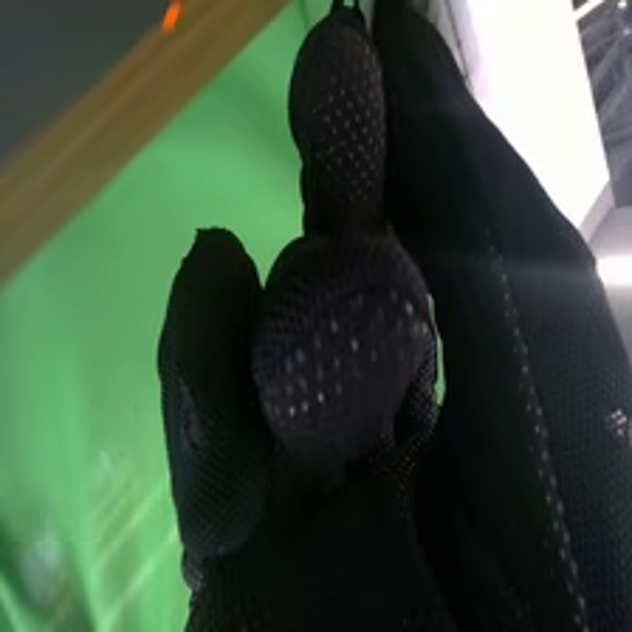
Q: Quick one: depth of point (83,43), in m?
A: approx. 0.217m
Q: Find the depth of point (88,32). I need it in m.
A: approx. 0.215m
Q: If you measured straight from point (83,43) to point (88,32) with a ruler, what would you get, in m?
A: approx. 0.006m
